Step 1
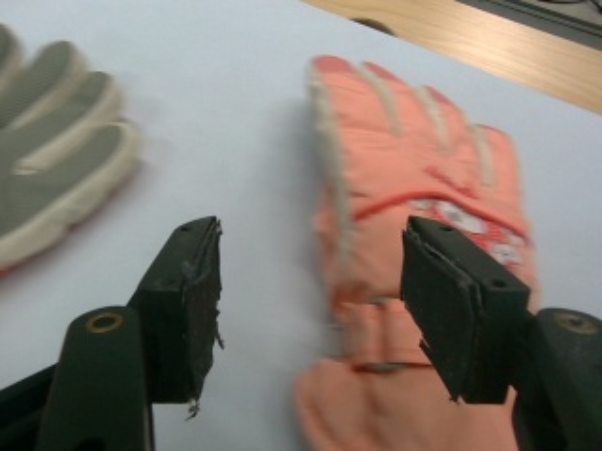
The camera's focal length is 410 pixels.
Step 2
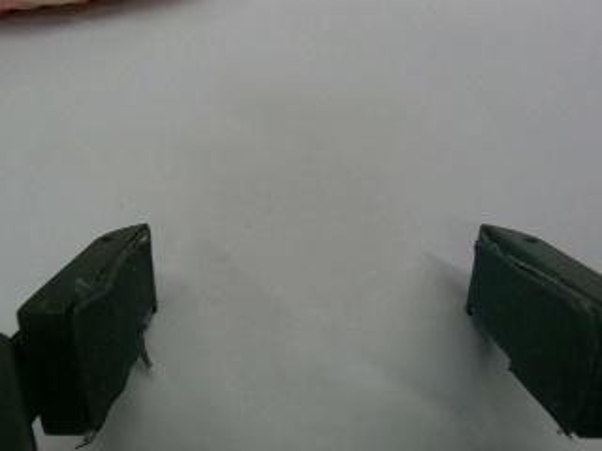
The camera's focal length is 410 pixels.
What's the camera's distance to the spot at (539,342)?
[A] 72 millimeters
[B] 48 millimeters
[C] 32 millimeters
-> [A]
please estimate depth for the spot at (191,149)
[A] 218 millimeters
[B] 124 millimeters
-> [B]
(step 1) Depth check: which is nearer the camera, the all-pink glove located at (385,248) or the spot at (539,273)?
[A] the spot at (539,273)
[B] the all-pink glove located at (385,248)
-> [B]
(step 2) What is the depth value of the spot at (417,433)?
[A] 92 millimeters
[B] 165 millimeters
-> [A]
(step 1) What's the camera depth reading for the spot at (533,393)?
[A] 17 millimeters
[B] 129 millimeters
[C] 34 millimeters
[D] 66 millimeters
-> [D]
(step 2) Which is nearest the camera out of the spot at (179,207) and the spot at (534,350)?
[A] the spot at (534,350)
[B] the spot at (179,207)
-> [A]
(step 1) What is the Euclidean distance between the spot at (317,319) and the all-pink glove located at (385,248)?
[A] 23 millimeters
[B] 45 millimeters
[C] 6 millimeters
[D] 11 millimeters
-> [B]
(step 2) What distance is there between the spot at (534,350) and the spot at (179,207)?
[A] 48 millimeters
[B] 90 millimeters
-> [B]
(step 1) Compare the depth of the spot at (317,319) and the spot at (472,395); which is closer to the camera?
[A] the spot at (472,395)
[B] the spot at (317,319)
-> [A]
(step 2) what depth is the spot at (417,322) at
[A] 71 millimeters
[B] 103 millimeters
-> [B]
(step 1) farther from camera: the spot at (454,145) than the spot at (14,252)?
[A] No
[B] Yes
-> [B]
